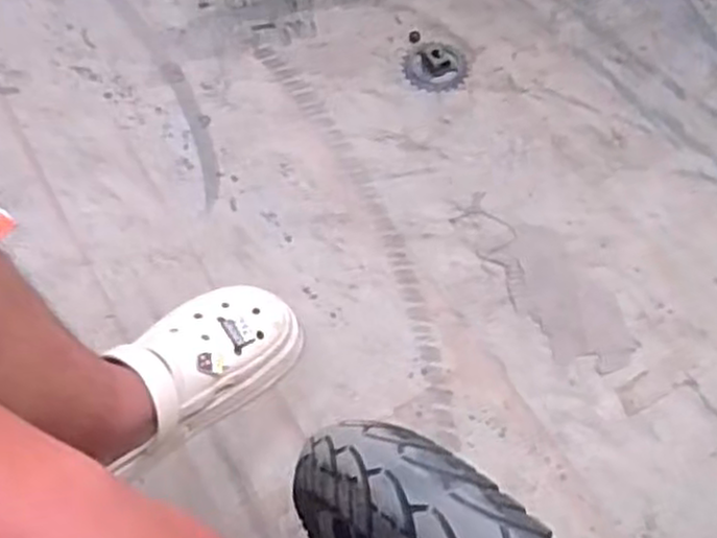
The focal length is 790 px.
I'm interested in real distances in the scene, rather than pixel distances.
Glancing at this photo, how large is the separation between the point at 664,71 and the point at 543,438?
0.540m

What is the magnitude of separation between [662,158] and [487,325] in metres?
0.323

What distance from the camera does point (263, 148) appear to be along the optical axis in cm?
93.8

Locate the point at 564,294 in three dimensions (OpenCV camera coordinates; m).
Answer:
(0.225, 0.027, 0.855)

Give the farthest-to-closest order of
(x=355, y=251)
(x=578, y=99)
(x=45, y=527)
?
(x=578, y=99)
(x=355, y=251)
(x=45, y=527)

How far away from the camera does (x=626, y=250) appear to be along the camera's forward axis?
88.5 centimetres

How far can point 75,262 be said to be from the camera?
0.861 m

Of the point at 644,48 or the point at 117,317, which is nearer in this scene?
the point at 117,317

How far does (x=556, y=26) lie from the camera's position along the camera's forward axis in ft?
3.480

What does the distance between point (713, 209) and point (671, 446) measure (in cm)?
29.8

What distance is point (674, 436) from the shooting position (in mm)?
779

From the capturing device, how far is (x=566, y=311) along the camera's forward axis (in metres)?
0.845

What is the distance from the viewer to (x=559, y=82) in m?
1.006

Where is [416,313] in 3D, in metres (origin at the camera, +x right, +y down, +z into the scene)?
(0.063, 0.048, 0.843)

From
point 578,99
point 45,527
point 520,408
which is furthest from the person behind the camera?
point 578,99

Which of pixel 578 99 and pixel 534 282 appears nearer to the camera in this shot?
pixel 534 282

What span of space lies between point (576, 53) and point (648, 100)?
0.117 meters

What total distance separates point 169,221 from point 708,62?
0.720 m

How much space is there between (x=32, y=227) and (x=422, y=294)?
0.439 m

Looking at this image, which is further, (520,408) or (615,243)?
(615,243)

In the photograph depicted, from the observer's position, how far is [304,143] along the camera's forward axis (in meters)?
0.945

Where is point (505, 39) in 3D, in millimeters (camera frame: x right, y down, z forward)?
(198, -310, 1047)

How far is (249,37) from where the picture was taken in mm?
1030
